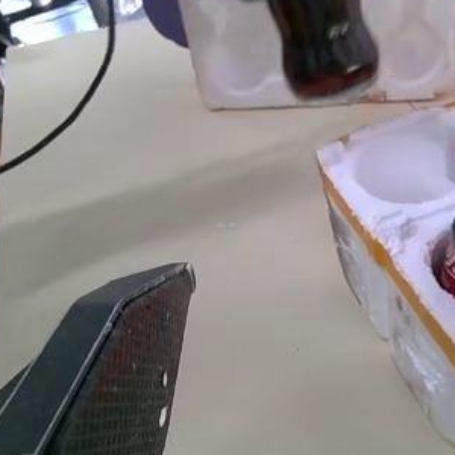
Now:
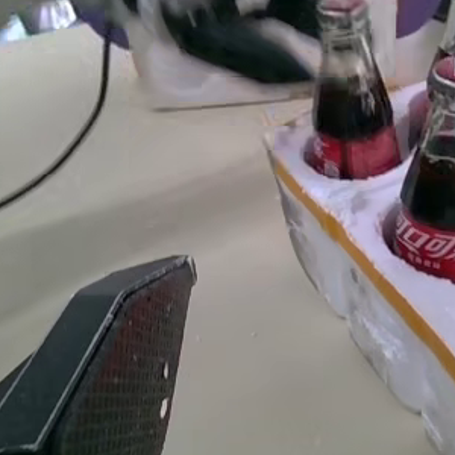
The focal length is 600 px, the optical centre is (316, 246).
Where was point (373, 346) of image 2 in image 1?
[415, 375]
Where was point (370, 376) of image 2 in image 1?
[410, 403]
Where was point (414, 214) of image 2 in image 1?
out of view
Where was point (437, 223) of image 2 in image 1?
out of view
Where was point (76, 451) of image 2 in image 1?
on the gripper
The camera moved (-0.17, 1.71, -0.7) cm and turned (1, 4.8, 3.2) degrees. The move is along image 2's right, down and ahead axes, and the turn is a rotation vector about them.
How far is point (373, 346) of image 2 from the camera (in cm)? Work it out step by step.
Same point in image 1: (415, 375)
Lens distortion: small
Corrected for the turn = (415, 375) rotated by (-1, -4.8, -3.2) degrees = (372, 380)
Disparity in y = 380 − 346 = 34 px
Pixels from centre = 380 − 246 = 134 px
Depth = (focal length × move down − pixels from centre × move ahead) / disparity = (600 × 1.71 − 134 × (-0.7)) / 34 = (1026 − (-93.8)) / 34 = 1119.8 / 34 = 32.9 cm
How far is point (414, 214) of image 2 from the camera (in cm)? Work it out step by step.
Same point in image 1: out of view, so can't triangulate
Estimated depth ≈ 27.6 cm
